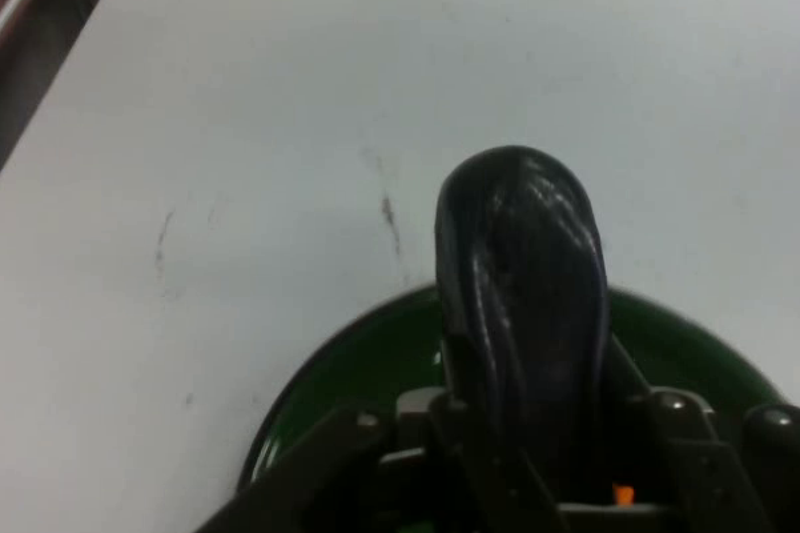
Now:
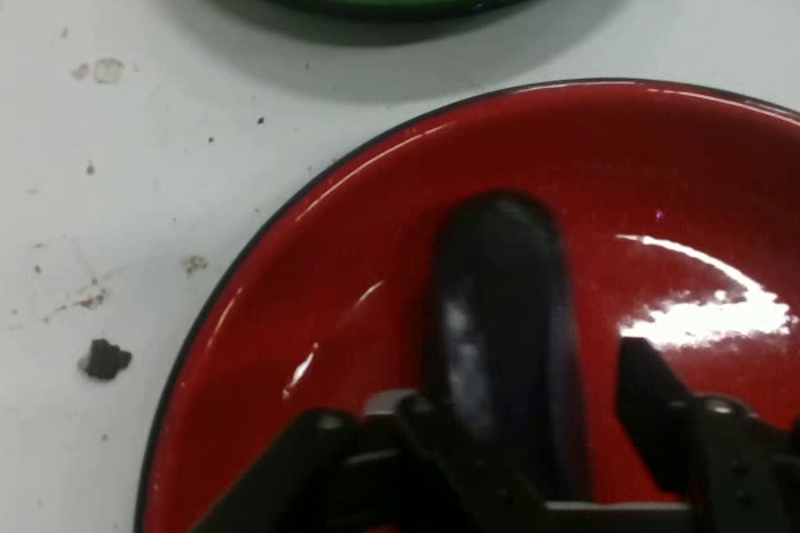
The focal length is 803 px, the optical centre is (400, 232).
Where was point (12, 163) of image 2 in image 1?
out of view
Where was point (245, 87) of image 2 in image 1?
out of view
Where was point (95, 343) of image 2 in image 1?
out of view
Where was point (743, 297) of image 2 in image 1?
out of view
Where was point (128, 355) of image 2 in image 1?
out of view
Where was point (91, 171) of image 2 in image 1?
out of view
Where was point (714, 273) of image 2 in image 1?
out of view
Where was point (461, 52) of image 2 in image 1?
out of view
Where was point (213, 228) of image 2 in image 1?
out of view
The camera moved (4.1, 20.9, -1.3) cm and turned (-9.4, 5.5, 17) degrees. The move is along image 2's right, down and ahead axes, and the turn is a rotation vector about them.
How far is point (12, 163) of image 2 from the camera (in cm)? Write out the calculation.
Match in image 1: out of view, so can't triangulate
Estimated depth ≈ 29.8 cm
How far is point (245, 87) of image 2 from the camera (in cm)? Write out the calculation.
Match in image 1: out of view, so can't triangulate
Estimated depth ≈ 30.2 cm
